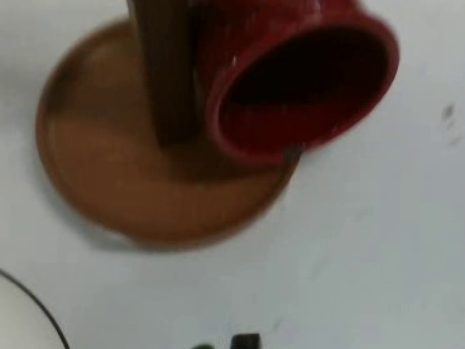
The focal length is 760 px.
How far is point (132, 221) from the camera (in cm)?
41.1
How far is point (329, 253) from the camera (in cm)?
43.2
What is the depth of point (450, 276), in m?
0.433
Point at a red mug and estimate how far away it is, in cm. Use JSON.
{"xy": [295, 63], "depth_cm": 42.1}
